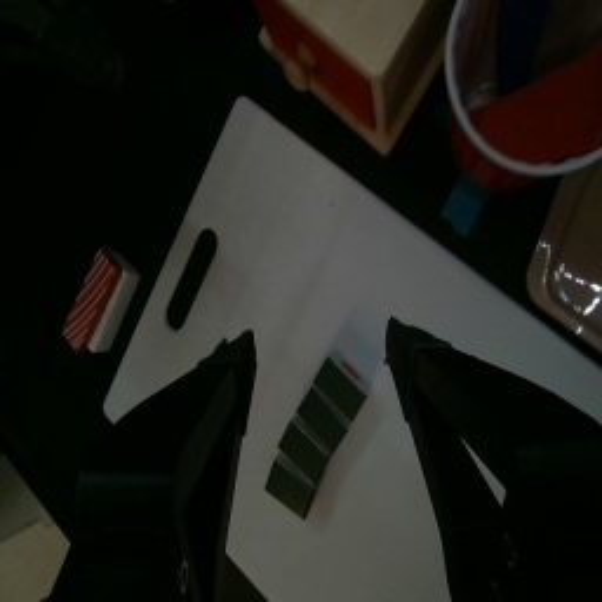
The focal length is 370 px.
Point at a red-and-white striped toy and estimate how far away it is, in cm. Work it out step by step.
Position in the image: (99, 299)
Endpoints: (77, 293), (122, 313)
Span in pixels = √((122 - 77)² + (313 - 293)²) = 49 px
Actual span ≈ 4.7 cm
Depth = focal length × actual span / span in pixels = 370 × 4.7 / 49 = 35.5 cm
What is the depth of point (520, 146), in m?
0.21
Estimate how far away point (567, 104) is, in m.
0.20
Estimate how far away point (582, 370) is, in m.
0.27
